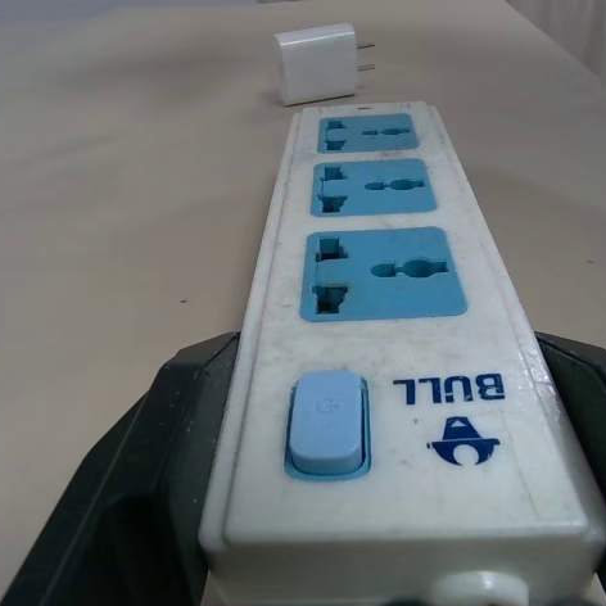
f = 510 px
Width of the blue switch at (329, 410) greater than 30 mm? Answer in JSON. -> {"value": false}
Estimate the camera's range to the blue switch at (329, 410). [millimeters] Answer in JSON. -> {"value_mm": 74}
